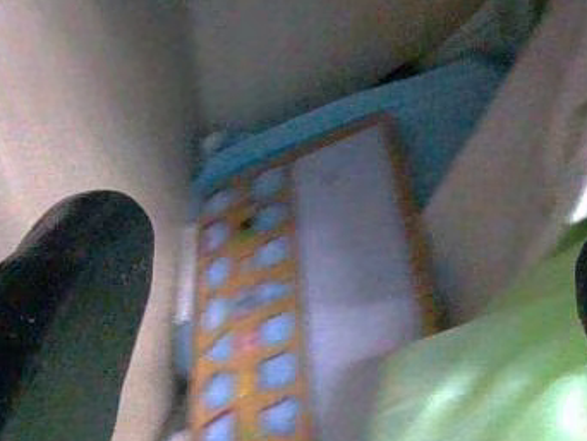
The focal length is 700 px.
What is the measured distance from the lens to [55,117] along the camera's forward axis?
0.374m

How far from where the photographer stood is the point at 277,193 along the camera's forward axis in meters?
0.639

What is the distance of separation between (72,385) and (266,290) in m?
0.511

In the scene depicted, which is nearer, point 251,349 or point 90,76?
point 90,76

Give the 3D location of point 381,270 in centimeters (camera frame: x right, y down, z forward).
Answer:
(6.8, 3.8, 53.8)

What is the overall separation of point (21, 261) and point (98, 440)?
2.4 cm

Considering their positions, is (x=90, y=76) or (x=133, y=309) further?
(x=90, y=76)

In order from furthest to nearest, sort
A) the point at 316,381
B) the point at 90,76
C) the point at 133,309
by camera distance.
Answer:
1. the point at 316,381
2. the point at 90,76
3. the point at 133,309

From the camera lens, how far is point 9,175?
1.082 ft

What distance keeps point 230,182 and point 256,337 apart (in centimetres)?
17.6

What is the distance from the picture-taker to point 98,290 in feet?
0.267

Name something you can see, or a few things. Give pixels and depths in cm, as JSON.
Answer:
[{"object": "checkered board", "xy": [287, 356], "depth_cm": 54.0}]

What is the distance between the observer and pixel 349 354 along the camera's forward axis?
514 mm

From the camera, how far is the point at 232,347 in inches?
22.43

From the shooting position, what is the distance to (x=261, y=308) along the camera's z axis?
57.7 centimetres

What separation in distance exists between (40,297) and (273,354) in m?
0.486

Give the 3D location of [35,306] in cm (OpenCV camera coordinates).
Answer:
(-2.5, 0.8, 7.0)

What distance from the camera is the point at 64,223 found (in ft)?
0.285
